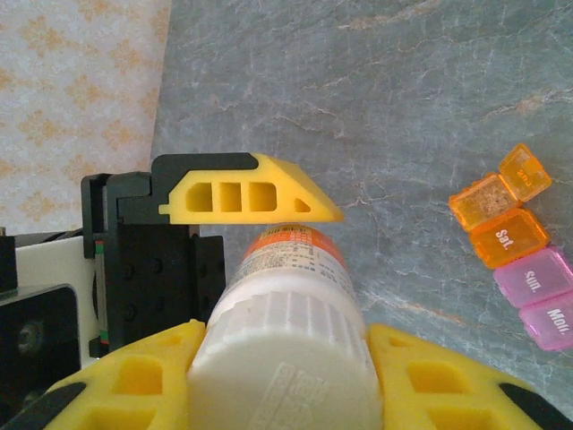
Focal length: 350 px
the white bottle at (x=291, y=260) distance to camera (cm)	9.4
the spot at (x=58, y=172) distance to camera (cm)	62.3
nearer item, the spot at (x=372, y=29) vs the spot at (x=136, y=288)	spot at (x=136, y=288)
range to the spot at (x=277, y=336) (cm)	6.5
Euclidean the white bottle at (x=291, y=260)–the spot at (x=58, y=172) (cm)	67.8
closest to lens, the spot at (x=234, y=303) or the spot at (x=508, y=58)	spot at (x=234, y=303)
